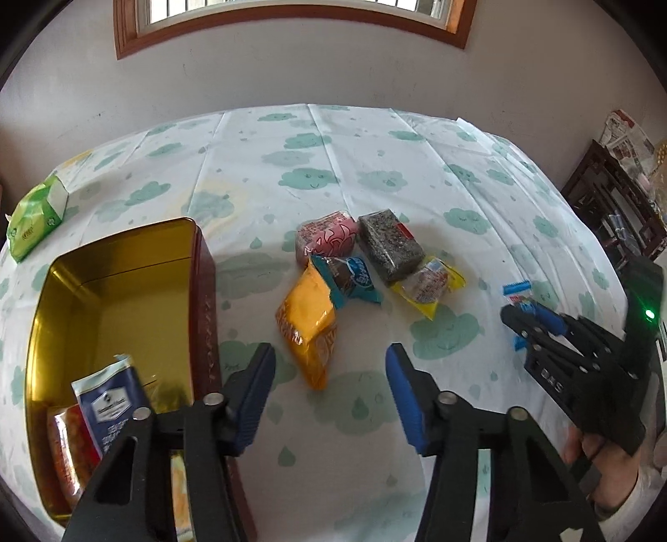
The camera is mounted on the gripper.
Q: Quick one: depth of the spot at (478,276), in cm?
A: That's 22.5 cm.
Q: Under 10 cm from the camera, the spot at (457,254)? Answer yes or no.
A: No.
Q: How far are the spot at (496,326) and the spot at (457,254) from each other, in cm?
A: Around 8.2 cm.
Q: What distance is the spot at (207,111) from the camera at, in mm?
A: 845 mm.
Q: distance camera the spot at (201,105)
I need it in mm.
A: That's 812 mm.
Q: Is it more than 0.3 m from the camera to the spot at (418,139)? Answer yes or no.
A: Yes.
